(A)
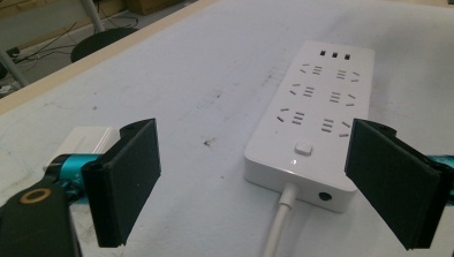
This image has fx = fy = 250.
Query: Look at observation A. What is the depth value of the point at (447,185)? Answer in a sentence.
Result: Looking through the camera, the point at (447,185) is about 6.2 centimeters away.
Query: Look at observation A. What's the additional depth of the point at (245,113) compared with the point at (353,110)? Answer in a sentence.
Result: The depth of the point at (245,113) exceeds that of the point at (353,110) by 5.1 centimeters.
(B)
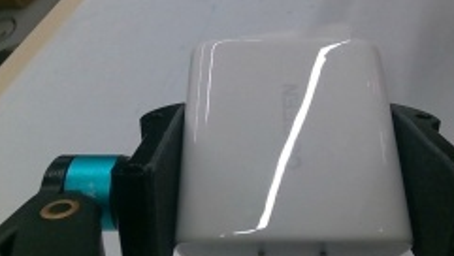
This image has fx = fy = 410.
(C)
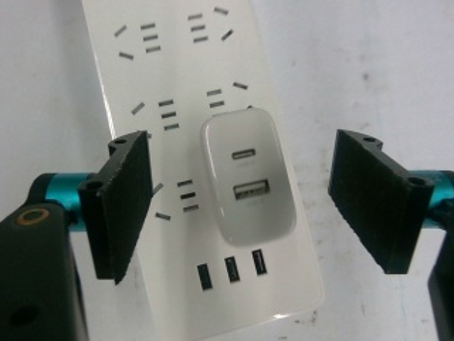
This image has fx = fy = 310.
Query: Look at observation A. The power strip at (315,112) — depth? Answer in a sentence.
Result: From where the picture was taken, the power strip at (315,112) is about 22.6 centimeters away.
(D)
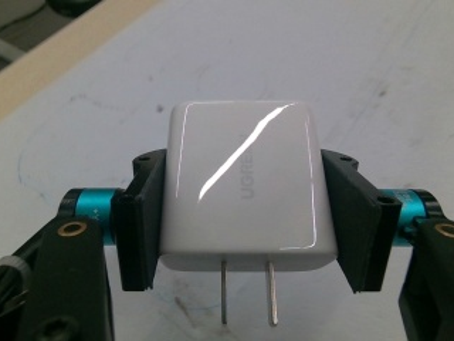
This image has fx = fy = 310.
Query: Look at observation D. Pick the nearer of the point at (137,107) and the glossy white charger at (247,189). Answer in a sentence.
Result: In the comparison between the point at (137,107) and the glossy white charger at (247,189), the closer to the camera is the glossy white charger at (247,189).
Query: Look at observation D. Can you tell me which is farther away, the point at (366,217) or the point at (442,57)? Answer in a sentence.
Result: From the camera's viewpoint, the farther of the point at (366,217) and the point at (442,57) is the point at (442,57).
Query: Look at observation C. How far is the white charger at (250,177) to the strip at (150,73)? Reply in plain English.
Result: Straight-line distance, the white charger at (250,177) to the strip at (150,73): 7.4 centimeters.
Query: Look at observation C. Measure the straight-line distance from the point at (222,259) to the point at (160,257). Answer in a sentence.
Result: The distance of the point at (222,259) from the point at (160,257) is about 3.0 centimeters.
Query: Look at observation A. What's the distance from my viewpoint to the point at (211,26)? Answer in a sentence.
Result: The range from the camera to the point at (211,26) is 45.3 centimeters.
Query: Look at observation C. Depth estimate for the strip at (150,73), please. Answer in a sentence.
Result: Seen from the camera, the strip at (150,73) lies at a depth of 15.7 centimeters.
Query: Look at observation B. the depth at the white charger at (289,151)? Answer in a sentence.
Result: The white charger at (289,151) sits 9.3 centimeters from the camera.
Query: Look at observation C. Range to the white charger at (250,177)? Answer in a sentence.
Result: From where the picture was taken, the white charger at (250,177) is about 15.4 centimeters away.
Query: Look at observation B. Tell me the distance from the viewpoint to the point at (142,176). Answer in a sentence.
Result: The point at (142,176) sits 7.6 centimeters from the camera.
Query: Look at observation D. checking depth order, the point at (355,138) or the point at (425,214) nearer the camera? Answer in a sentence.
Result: Of the point at (355,138) and the point at (425,214), the camera is closer to the point at (425,214).
